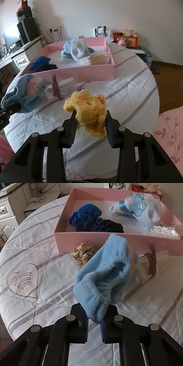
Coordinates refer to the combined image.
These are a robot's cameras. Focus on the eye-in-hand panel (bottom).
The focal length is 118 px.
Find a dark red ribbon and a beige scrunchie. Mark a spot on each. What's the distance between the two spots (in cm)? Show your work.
Dark red ribbon: pixel (152, 260), depth ~ 17.2 cm
Beige scrunchie: pixel (82, 254), depth ~ 17.9 cm
Offset in the image plane ~ 11.3 cm
Depth offset = 17.9 - 17.2 = 0.7 cm
Total distance = sqrt(offset in the image plane**2 + depth offset**2) = sqrt(11.3**2 + 0.7**2) = 11.3 cm
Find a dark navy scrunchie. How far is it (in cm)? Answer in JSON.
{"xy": [103, 226], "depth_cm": 20.8}
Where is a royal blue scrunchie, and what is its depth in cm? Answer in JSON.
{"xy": [85, 214], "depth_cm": 21.5}
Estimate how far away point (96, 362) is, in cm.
11.1
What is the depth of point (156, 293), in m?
0.167
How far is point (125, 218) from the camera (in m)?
0.289
